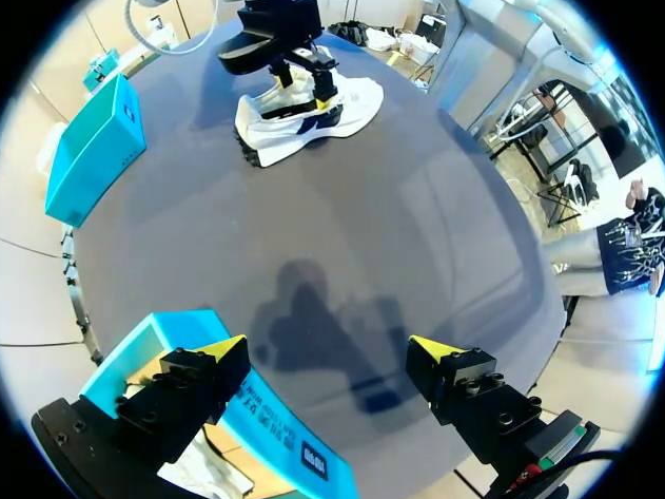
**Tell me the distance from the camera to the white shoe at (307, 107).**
It's roughly 0.321 meters from the lens.

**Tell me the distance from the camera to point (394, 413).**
It's roughly 0.281 meters from the lens.

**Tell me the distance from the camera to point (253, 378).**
It's roughly 0.257 meters from the lens.

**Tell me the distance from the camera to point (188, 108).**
It's roughly 0.368 meters from the lens.

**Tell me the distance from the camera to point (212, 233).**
It's roughly 0.316 meters from the lens.

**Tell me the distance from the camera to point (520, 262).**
It's roughly 0.357 meters from the lens.

